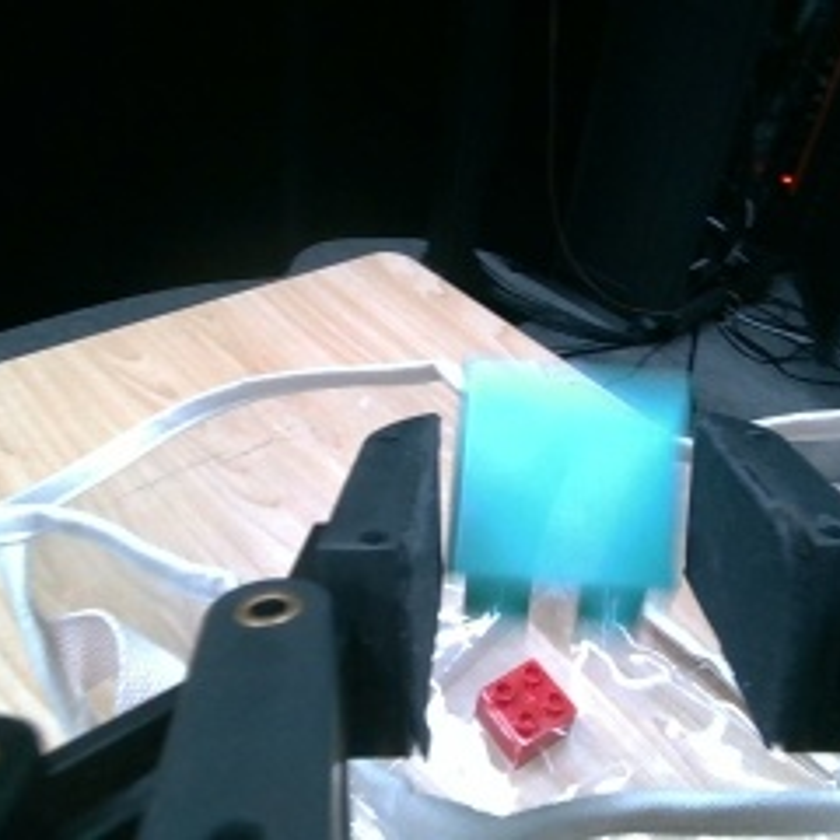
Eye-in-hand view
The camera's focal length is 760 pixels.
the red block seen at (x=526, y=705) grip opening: 3.9cm
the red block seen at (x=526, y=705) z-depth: 33.0cm
